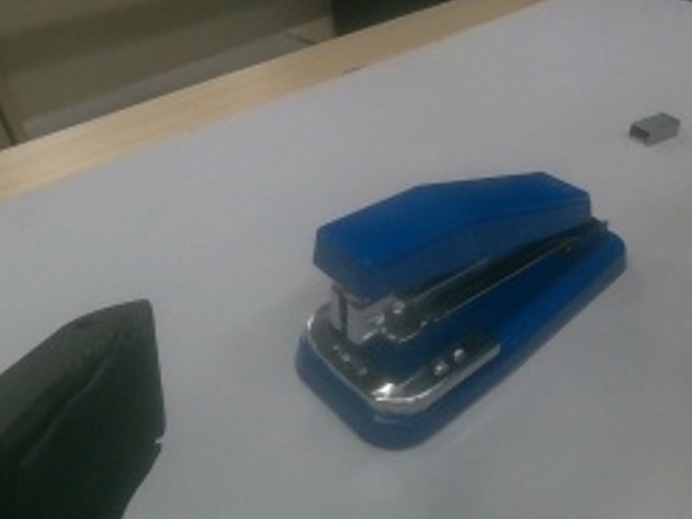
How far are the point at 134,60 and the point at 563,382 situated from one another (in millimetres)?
1465

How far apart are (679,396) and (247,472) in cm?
14.0

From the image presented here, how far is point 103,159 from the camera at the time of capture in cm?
37.8

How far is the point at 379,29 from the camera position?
524 mm

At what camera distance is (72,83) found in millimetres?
1385

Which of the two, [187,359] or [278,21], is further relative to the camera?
[278,21]

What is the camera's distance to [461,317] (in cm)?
19.9

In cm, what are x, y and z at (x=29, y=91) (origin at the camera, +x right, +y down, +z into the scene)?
(-66.8, -35.4, 133.1)

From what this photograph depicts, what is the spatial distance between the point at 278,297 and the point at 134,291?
0.193ft

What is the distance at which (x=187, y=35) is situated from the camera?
4.975ft

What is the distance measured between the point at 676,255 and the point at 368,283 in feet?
0.508

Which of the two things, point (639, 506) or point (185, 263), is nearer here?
point (639, 506)

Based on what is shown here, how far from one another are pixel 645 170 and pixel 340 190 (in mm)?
150

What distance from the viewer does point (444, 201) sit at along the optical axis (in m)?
0.185

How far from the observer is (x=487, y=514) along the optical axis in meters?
0.166

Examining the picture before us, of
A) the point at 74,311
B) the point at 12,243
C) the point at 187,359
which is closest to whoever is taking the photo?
the point at 187,359

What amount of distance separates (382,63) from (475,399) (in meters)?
0.278

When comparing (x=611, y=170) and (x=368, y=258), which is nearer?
(x=368, y=258)

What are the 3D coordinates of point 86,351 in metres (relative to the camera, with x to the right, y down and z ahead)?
(-0.031, 0.011, 0.074)

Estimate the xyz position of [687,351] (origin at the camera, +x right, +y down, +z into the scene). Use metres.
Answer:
(0.119, 0.032, 0.207)

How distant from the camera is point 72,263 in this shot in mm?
264

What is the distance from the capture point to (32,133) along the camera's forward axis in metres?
1.369

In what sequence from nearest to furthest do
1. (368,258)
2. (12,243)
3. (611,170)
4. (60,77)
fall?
(368,258)
(12,243)
(611,170)
(60,77)
